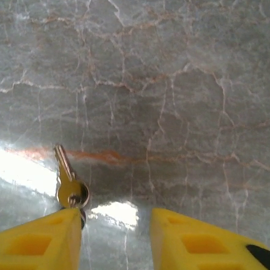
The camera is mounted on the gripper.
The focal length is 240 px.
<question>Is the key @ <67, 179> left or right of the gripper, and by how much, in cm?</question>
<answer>2.2 centimetres to the left</answer>
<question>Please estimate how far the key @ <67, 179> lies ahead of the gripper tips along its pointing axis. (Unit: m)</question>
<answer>0.019 metres</answer>
